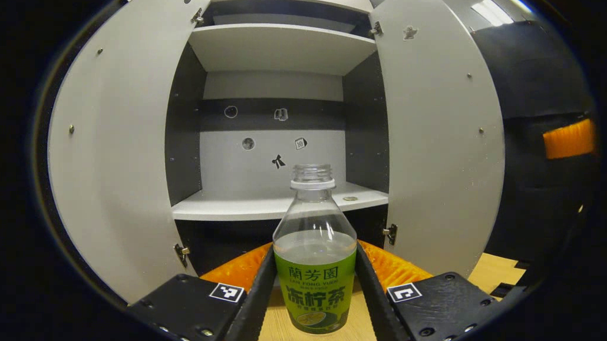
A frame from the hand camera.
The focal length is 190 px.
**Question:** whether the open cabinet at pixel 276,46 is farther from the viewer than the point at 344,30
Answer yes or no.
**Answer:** no

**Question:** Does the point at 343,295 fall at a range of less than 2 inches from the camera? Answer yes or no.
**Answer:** no

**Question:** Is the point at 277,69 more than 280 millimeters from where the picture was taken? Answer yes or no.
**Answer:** yes

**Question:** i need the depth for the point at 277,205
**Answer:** about 40.4 centimeters

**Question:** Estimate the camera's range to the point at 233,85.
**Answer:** about 54.2 centimeters

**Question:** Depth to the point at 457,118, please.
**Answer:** about 21.4 centimeters

